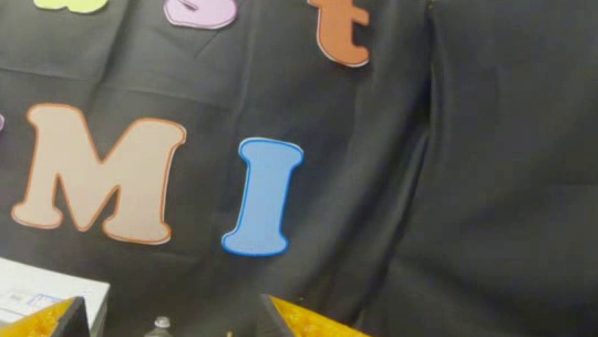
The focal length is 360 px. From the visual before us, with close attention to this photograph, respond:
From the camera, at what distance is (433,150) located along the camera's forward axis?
3.109 ft

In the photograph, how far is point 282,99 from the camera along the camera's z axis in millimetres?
872

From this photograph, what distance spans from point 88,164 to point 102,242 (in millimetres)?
204

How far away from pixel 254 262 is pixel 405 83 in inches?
27.06

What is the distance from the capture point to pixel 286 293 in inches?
33.01

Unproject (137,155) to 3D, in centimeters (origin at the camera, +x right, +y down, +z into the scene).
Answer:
(-35.4, -3.1, 72.9)

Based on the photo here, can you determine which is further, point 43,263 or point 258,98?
point 258,98

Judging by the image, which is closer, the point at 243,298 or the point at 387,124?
the point at 243,298

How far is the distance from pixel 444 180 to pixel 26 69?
3.638ft

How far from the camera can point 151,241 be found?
2.381 feet

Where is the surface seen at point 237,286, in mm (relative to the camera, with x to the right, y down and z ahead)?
(-131, 323, 808)

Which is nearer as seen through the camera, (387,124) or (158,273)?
(158,273)

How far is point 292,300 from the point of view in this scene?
33.37 inches

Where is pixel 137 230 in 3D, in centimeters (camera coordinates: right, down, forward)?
(-34.7, 16.0, 71.6)

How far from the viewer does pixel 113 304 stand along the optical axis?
2.233ft

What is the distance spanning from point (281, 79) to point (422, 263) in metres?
0.643

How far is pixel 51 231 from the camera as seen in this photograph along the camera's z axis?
0.637 meters

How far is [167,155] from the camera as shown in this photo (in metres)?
0.756

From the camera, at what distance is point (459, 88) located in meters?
0.914

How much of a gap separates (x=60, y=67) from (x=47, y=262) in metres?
0.537

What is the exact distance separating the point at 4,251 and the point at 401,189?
1.019 metres
